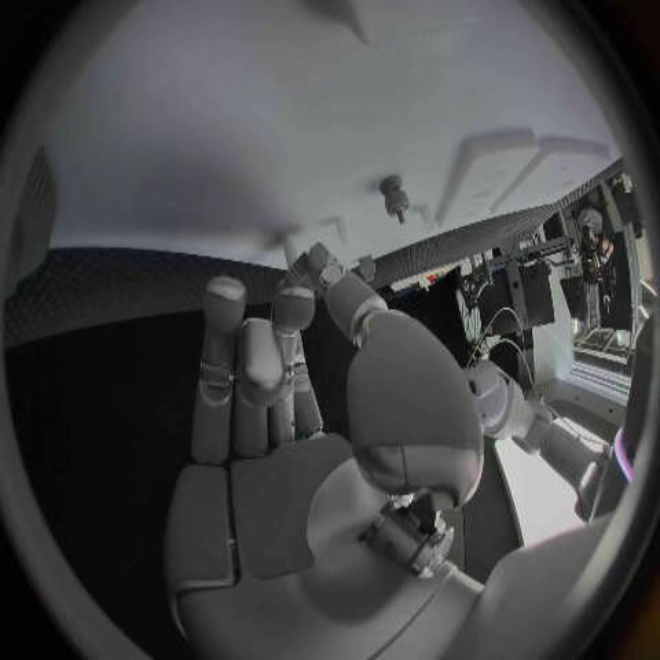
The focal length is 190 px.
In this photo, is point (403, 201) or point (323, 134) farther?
point (403, 201)

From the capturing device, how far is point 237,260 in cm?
13.1

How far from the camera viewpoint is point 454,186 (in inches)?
3.72

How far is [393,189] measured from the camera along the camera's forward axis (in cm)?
9.3

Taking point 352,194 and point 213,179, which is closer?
point 213,179

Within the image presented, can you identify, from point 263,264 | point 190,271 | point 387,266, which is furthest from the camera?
point 387,266

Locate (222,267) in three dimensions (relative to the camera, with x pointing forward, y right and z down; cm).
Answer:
(13.5, -8.2, -4.0)

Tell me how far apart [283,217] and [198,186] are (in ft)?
0.178

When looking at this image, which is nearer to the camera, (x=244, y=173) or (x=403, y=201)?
(x=244, y=173)

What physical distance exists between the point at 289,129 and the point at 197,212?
0.053 metres

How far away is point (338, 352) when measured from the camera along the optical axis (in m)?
1.479

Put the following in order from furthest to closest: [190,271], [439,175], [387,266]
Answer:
[387,266] > [190,271] > [439,175]

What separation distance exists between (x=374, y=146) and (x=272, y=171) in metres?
0.046

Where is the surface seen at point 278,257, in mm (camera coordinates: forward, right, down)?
(155, -39, -50)

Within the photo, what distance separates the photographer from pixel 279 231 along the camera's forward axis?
0.384ft

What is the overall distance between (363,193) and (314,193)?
0.032 m

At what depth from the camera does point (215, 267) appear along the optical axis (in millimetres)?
130

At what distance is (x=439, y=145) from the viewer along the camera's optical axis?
6.7cm

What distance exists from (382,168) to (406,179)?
0.075ft

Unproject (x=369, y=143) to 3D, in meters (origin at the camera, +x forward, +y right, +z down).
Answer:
(0.065, 0.020, -0.065)

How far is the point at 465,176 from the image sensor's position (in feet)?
0.264

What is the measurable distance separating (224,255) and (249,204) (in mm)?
48

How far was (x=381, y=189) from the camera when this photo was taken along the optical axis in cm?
10.1
